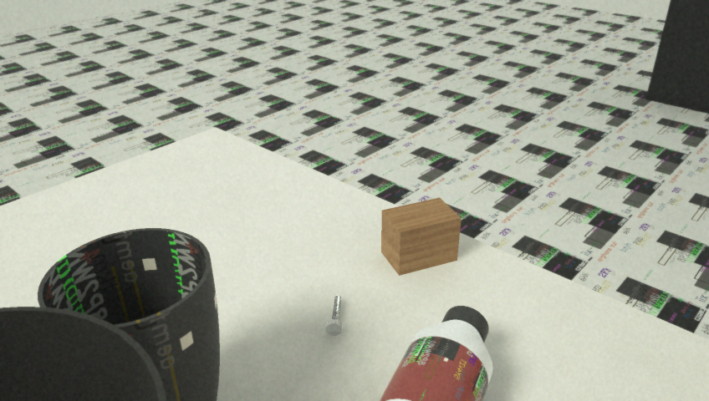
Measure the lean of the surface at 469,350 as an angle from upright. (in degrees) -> 60 degrees
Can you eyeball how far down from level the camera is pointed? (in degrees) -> 30 degrees
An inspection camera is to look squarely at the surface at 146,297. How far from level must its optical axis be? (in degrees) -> 4 degrees
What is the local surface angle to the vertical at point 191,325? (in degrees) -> 1 degree
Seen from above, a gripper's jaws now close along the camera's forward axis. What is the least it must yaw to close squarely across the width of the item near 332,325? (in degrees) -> 87 degrees
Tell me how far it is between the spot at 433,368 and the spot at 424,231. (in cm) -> 15.9 cm
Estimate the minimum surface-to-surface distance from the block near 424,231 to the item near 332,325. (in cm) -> 5.8 cm
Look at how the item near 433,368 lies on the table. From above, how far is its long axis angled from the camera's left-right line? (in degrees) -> 65 degrees
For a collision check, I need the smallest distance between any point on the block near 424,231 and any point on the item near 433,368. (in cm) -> 8.4 cm
